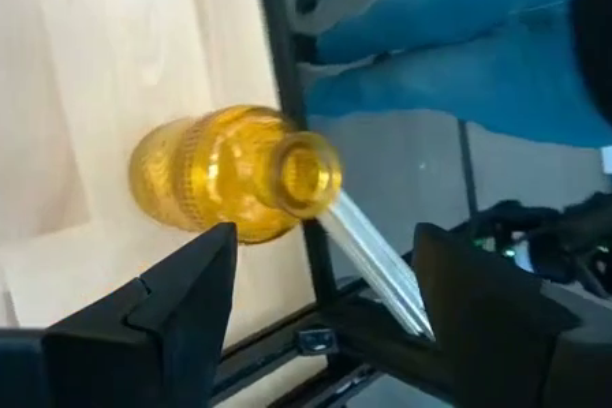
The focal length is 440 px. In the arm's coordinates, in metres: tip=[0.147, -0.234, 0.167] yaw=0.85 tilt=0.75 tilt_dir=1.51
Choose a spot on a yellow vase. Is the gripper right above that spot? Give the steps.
Yellow vase: pixel (237, 173)
Going straight down, the gripper lands at: (123, 220)
Gap right in the picture ≈ 0.016 m
Gap up in the picture ≈ 0.021 m
Picture right, in the arm's axes = (cos(yaw), sin(yaw)) = (cos(0.85), sin(0.85)) = (0.660, 0.751)
Picture up, in the arm's axes = (-sin(yaw), cos(yaw)) = (-0.751, 0.660)
Move = gap right * picture right + gap up * picture up = 0.016 * (0.660, 0.751) + 0.021 * (-0.751, 0.660) = (-0.005, 0.026) m
Target = tip + move = (0.147, -0.234) + (-0.005, 0.026) = (0.142, -0.208) m
Distance to move = sqrt((-0.005)^2 + 0.026^2) = 0.026 m
Lined up (within 0.02 m)? 0.026 >= 0.02, so no
